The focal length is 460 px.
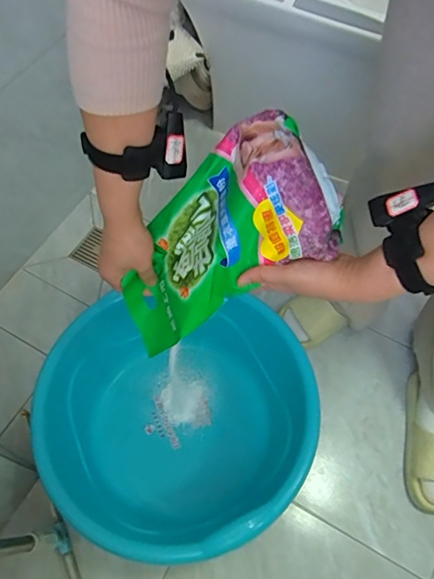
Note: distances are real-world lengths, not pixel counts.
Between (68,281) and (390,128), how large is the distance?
76.2 cm

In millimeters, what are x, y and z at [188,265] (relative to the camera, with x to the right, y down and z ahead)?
(-34, -29, 550)

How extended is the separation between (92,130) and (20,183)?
1.972ft

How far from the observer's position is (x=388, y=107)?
1.921 ft

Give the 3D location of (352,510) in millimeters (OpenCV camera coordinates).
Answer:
(249, 406, 844)

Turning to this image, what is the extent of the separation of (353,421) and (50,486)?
0.573 meters

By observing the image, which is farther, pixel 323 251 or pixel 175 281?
pixel 175 281

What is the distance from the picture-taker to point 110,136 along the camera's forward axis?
0.423 meters

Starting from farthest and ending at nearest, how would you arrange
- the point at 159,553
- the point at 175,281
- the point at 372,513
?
the point at 372,513 → the point at 159,553 → the point at 175,281

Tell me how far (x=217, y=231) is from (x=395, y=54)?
0.300 metres

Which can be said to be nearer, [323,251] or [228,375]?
[323,251]

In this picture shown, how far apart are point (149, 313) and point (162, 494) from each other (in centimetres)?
41.8

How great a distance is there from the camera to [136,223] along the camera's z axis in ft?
1.647

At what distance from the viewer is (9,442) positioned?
0.877 m

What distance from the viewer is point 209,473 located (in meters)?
0.858

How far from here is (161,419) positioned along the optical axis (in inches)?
35.92

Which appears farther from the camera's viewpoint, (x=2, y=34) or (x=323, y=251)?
(x=2, y=34)

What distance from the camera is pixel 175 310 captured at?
55.7 cm

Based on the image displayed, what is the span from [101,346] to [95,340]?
0.088 feet

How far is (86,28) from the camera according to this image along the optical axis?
1.177 feet

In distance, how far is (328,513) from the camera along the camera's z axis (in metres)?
0.848

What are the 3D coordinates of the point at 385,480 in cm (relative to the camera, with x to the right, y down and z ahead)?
(31.5, 35.8, 86.5)

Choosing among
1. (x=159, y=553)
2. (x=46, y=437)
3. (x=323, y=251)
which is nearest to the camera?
(x=323, y=251)
